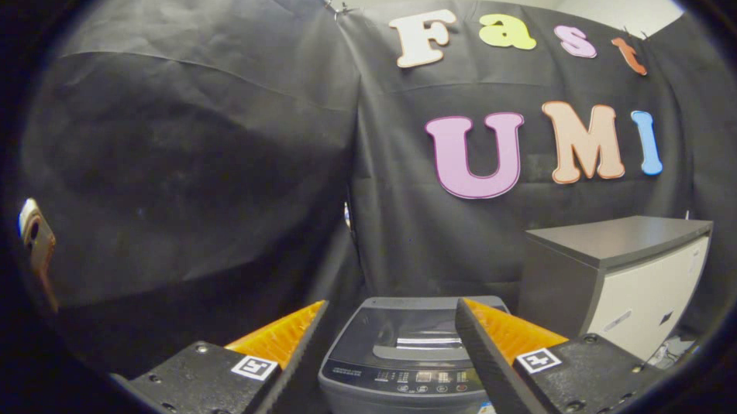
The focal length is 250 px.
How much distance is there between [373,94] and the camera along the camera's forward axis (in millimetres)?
498

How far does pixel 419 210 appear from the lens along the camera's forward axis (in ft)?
1.66

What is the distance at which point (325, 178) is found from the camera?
1.649ft

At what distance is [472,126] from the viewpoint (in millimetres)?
453

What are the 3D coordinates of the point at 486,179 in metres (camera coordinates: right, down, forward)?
(0.229, -0.062, 0.457)

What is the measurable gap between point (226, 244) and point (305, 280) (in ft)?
0.69

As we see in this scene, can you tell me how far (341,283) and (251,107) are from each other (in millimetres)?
432

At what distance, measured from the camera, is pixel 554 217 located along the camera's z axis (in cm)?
41.1

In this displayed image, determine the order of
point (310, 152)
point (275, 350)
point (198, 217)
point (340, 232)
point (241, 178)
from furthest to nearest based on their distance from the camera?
point (340, 232)
point (310, 152)
point (241, 178)
point (198, 217)
point (275, 350)

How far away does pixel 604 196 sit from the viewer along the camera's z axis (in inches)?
14.21

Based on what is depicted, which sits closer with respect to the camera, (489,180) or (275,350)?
(275,350)

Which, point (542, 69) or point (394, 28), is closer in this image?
point (542, 69)

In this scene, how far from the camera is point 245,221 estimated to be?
13.65 inches

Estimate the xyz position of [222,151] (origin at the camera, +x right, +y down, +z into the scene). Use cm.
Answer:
(-19.5, -8.1, 29.1)

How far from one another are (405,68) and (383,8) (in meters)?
0.24

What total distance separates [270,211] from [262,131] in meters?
0.15

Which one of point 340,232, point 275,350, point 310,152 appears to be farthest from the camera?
point 340,232

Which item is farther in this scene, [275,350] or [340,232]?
[340,232]

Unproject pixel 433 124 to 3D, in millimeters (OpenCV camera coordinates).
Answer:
(129, -191, 477)

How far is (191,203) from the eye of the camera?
26.2 centimetres

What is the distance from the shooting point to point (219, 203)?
0.30 meters

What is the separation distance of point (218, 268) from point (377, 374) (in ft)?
0.95

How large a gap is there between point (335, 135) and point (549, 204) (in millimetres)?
463
